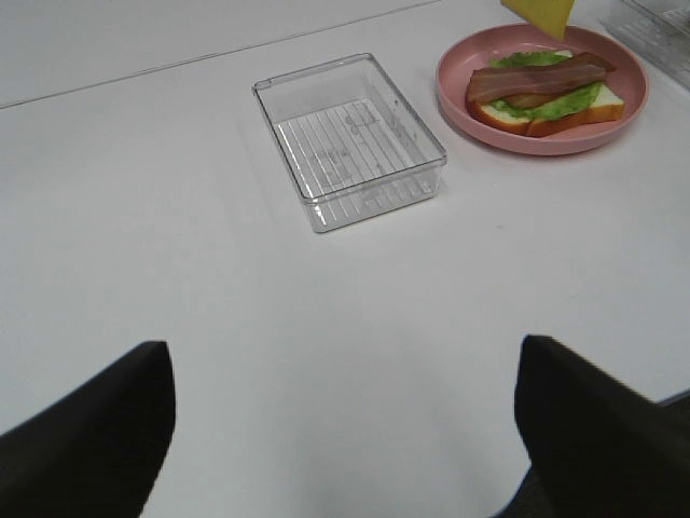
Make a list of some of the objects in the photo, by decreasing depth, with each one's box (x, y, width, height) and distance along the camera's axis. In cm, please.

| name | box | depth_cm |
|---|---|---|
| clear plastic container | [602, 0, 88, 90] | 58.5 |
| pink plate | [437, 24, 211, 131] | 54.9 |
| clear plastic container | [253, 54, 193, 178] | 54.9 |
| sandwich | [465, 50, 160, 87] | 53.3 |

